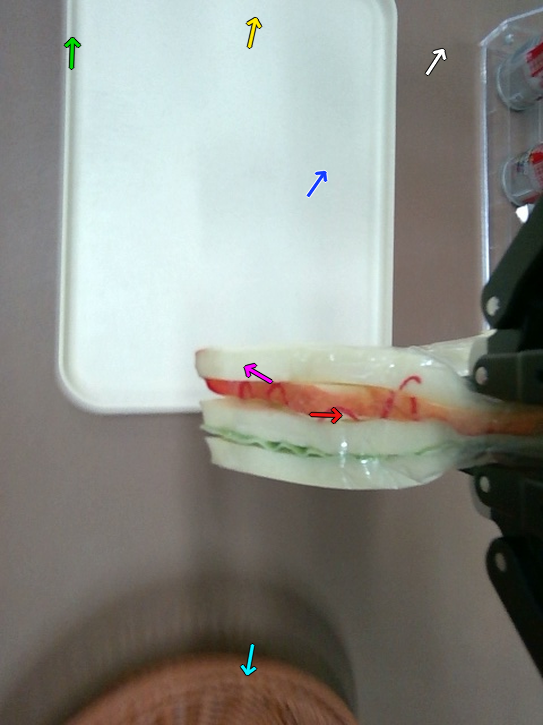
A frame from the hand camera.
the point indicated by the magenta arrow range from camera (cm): 15.9
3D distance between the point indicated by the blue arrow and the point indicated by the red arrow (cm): 30.1
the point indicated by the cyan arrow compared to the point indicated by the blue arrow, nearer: point indicated by the cyan arrow
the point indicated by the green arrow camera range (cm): 31.4
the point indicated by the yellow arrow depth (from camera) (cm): 35.5
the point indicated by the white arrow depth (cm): 41.4
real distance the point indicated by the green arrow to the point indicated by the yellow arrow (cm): 14.3
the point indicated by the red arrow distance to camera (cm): 13.4
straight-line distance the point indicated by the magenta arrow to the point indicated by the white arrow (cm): 42.5
